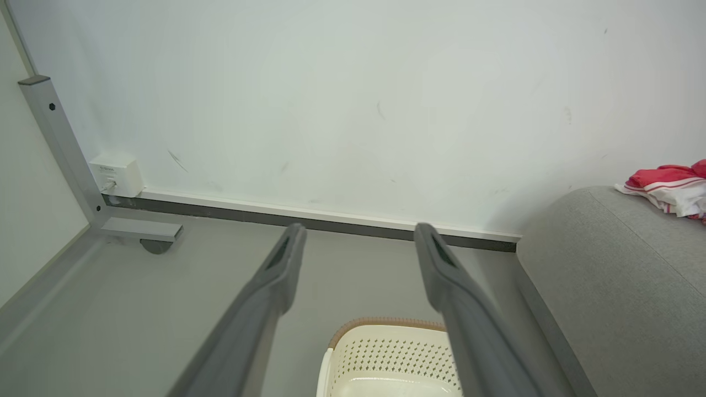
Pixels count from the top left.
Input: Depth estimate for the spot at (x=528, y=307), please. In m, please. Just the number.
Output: 0.691
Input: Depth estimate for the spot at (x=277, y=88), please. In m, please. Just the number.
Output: 0.571
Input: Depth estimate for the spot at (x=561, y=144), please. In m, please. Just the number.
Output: 0.645
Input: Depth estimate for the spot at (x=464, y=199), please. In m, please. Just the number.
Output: 0.744
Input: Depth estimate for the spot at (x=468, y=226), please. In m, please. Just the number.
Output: 0.808
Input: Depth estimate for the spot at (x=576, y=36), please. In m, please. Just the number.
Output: 0.506
